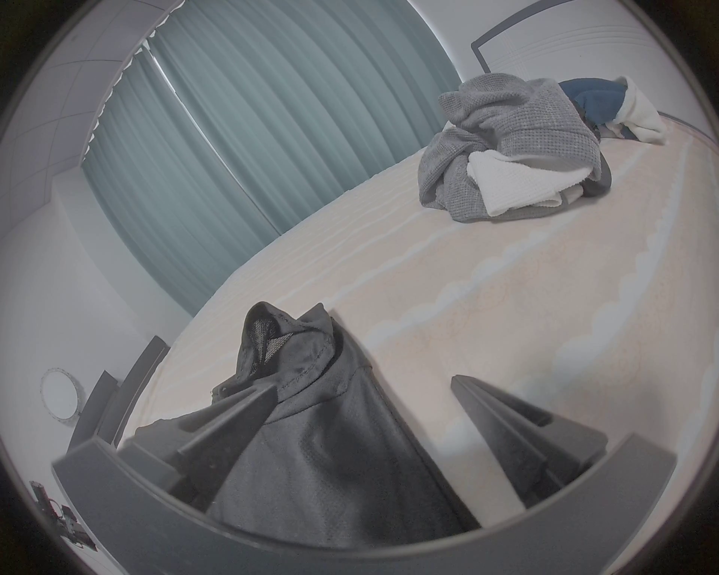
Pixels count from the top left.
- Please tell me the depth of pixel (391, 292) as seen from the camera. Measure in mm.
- 156 mm
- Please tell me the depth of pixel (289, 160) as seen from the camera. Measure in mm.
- 1114 mm
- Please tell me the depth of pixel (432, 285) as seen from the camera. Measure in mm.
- 136 mm
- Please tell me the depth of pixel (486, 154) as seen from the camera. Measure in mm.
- 148 mm
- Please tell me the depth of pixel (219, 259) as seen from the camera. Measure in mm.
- 1548 mm
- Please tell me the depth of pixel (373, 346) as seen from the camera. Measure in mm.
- 124 mm
